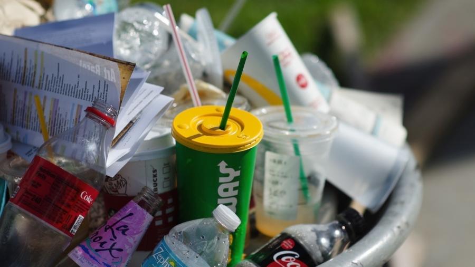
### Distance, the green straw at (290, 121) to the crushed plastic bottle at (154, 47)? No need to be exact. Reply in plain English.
The distance from the green straw at (290, 121) to the crushed plastic bottle at (154, 47) is 22 centimeters.

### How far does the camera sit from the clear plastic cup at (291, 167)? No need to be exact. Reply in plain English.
The camera is separated from the clear plastic cup at (291, 167) by 93 centimeters.

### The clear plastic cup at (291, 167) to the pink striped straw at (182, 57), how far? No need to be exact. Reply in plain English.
Taking depth into account, the clear plastic cup at (291, 167) and the pink striped straw at (182, 57) are 18 centimeters apart.

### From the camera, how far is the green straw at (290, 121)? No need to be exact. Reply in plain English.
The camera sees the green straw at (290, 121) at a depth of 94 centimeters.

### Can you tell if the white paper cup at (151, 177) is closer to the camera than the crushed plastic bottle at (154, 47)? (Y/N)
Y.

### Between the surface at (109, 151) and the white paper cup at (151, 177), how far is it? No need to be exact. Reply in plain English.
The straight-line distance between the white paper cup at (151, 177) and the surface at (109, 151) is 5 centimeters.

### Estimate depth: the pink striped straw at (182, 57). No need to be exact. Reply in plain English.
The camera is separated from the pink striped straw at (182, 57) by 92 centimeters.

